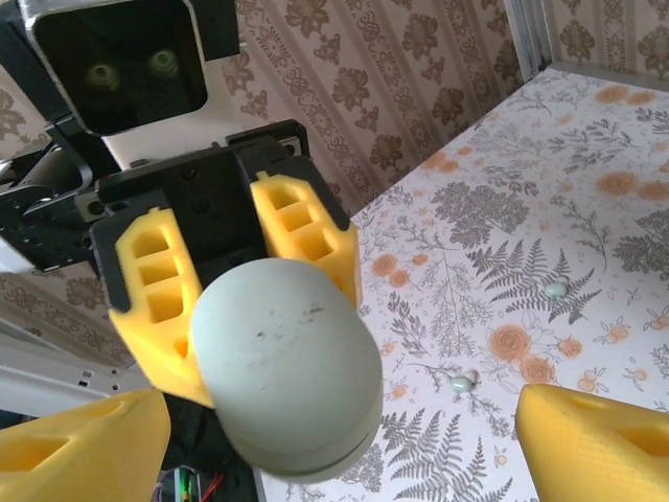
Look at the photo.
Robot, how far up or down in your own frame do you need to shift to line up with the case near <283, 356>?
0.4 in up
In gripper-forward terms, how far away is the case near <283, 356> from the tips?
around 0.2 in
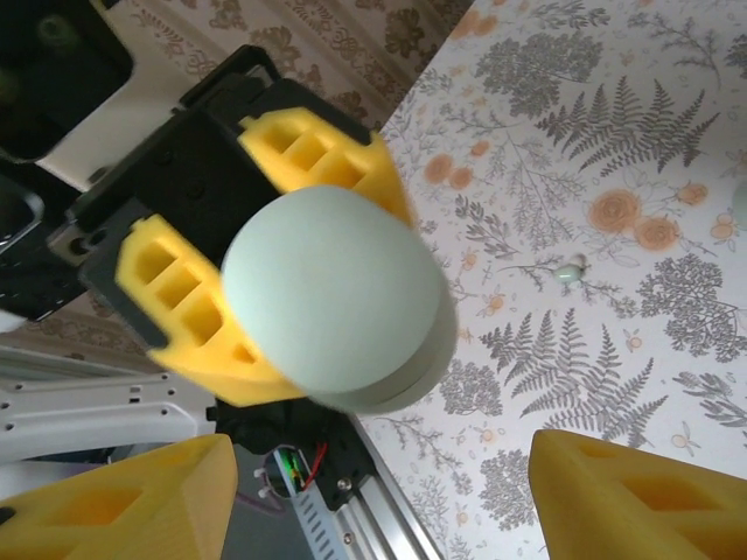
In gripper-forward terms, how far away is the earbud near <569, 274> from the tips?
around 11.2 in
